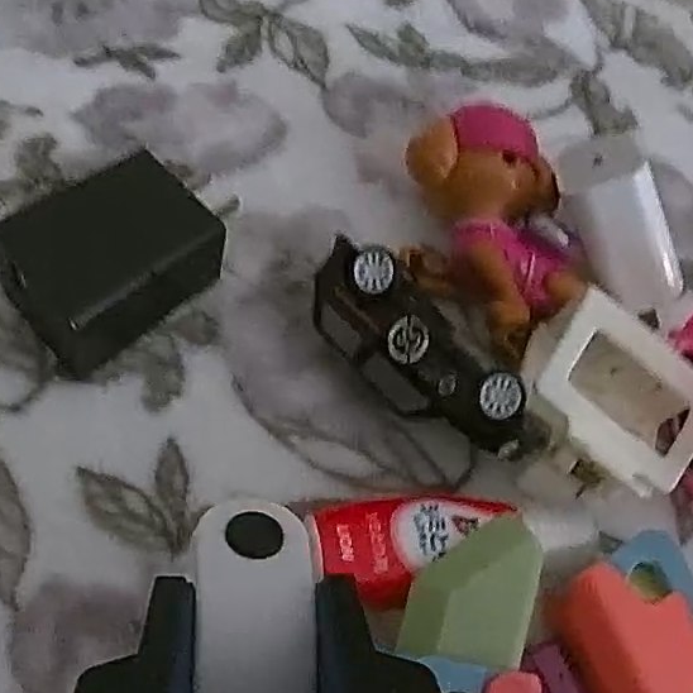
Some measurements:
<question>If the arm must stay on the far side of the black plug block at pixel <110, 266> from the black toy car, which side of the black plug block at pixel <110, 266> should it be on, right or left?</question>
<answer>left</answer>
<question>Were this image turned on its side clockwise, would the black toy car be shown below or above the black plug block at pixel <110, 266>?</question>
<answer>below</answer>
